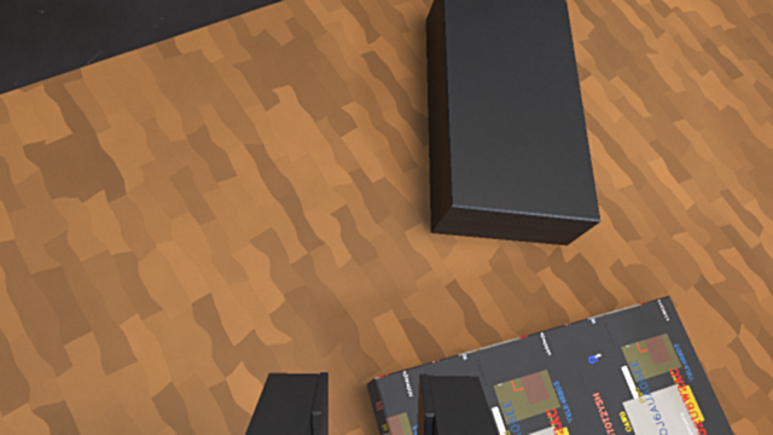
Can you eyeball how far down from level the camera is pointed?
64 deg

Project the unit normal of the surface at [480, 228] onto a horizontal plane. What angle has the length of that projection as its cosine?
0 deg

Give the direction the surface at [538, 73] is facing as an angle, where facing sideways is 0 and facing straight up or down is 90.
90 deg

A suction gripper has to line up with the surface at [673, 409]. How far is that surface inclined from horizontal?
0 deg

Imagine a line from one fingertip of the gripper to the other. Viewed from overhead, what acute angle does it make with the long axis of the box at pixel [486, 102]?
90 deg

